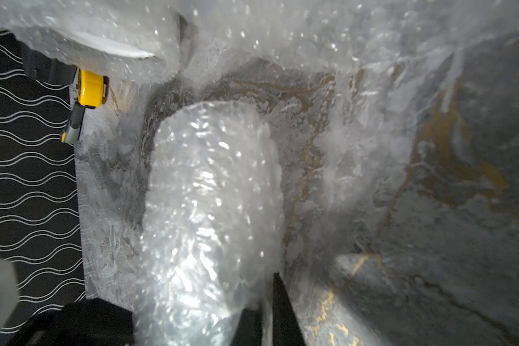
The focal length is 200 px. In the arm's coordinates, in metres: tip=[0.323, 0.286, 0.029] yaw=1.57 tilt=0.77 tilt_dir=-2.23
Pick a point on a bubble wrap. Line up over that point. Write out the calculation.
Bubble wrap: at (45, 23)
Going straight down, the gripper lands at: (273, 293)
Offset right in the image: about -0.115 m
Offset up in the image: about 0.129 m
Image right, in the arm's axes = (cos(yaw), sin(yaw)) = (cos(1.57), sin(1.57)) = (0.001, 1.000)
Image up, in the arm's axes = (-sin(yaw), cos(yaw)) = (-1.000, 0.001)
Move = offset right * image right + offset up * image up = -0.115 * (0.001, 1.000) + 0.129 * (-1.000, 0.001) = (-0.129, -0.115) m
Target = tip + move = (0.323, 0.286) + (-0.129, -0.115) = (0.194, 0.171) m
Length of the move = sqrt((-0.129)^2 + (-0.115)^2) = 0.173 m
Already lined up (within 0.02 m)? 0.173 >= 0.02, so no
